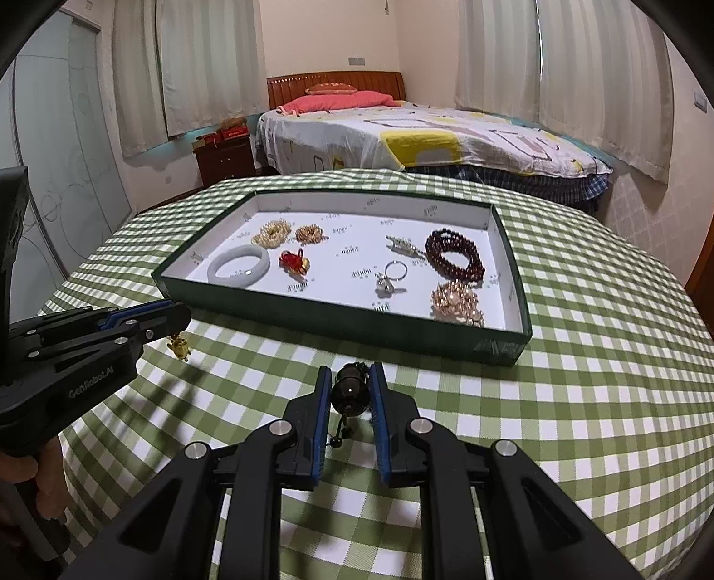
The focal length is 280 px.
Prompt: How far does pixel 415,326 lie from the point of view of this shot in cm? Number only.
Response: 16.4

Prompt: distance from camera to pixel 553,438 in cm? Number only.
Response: 12.1

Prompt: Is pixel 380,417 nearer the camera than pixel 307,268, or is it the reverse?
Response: pixel 380,417

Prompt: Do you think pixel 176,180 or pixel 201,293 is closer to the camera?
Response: pixel 201,293

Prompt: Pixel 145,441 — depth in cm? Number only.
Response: 12.7

